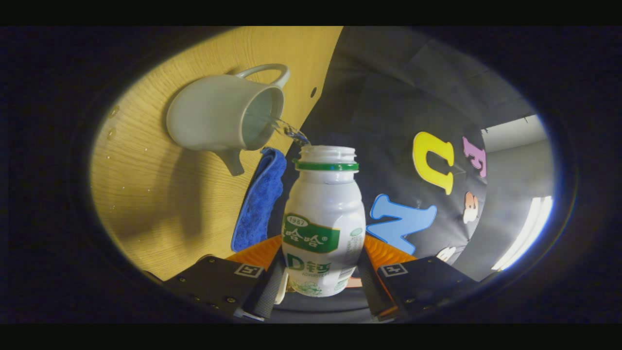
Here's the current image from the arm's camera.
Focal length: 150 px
The range from the camera to pixel (365, 173) is 50.8 cm.
The distance between the lens and pixel (324, 242) is 8.5 cm.
Measured from the camera, pixel (376, 282) is 6.1 cm away.
Weighing pixel (376, 234) against pixel (349, 249) for camera distance, the nearer is pixel (349, 249).
The estimated distance from pixel (376, 282) to pixel (376, 234) is 50.9 cm.
Along the optical axis, pixel (191, 197) is offset behind pixel (300, 217) by 5.3 cm.
